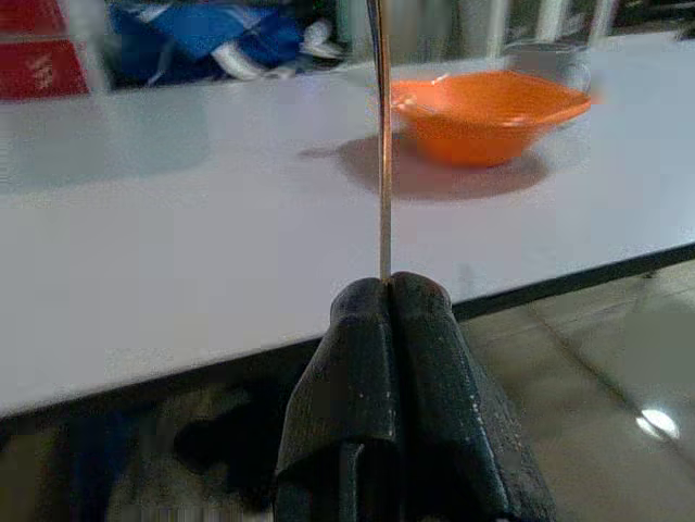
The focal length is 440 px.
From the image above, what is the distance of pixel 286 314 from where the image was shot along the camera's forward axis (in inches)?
8.86

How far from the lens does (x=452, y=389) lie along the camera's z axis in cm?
6.1

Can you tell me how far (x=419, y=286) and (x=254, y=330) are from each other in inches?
5.68

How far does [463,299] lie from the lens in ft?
0.78

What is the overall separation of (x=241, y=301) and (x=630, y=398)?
1.03 metres

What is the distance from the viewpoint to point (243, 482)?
57.8cm

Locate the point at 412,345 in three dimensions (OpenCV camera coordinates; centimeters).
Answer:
(1.0, 1.4, 6.9)

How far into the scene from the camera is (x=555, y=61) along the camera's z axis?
0.47 metres

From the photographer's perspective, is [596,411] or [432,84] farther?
[596,411]

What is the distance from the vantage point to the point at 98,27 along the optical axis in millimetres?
765

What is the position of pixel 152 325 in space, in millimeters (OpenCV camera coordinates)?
(-103, 35, 225)

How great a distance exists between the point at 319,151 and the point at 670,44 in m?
0.92

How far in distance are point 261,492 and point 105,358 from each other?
0.44m

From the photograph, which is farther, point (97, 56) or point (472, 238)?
point (97, 56)

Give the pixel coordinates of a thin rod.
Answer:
(384, 164)

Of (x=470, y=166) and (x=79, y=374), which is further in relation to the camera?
(x=470, y=166)

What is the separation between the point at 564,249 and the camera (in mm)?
271

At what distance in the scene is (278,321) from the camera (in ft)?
0.72
